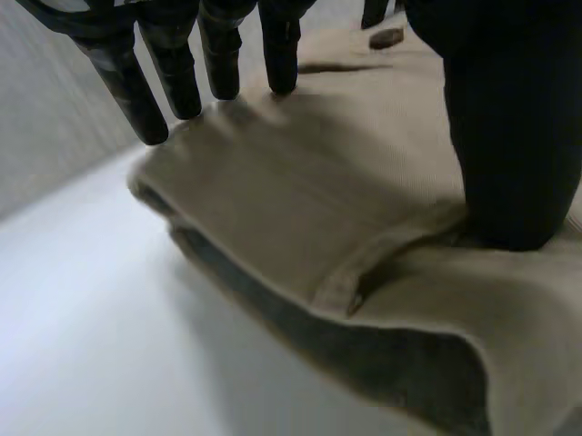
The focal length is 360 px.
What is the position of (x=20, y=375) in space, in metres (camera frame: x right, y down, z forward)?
(-0.220, 0.126, 0.287)

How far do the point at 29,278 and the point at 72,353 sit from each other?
132 mm

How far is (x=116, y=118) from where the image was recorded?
536 mm

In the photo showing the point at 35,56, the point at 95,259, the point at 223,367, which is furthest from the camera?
the point at 35,56

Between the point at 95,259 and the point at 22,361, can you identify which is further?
the point at 95,259

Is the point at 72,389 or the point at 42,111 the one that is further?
the point at 42,111

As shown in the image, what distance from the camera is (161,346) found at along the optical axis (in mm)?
286

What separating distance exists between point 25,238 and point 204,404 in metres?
0.334

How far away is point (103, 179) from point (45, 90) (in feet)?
0.449

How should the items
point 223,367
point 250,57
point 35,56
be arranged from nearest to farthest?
point 223,367 < point 35,56 < point 250,57

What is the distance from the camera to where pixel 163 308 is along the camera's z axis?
31.5 cm

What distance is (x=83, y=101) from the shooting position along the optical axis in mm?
505

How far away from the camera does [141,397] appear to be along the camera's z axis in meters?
0.257

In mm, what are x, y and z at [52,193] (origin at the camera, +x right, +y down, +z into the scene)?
(-344, -39, 508)

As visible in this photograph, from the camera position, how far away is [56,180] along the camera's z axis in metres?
0.511

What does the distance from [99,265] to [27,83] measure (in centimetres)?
28.7

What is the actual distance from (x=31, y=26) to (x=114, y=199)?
244mm

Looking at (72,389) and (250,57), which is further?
(250,57)

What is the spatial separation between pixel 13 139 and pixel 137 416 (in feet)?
1.393

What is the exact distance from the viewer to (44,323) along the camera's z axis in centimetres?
32.4

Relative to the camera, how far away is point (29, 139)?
0.481 m

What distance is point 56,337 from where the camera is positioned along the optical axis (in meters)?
0.309

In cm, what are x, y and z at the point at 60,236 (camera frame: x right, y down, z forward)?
(-27.2, 1.8, 41.6)
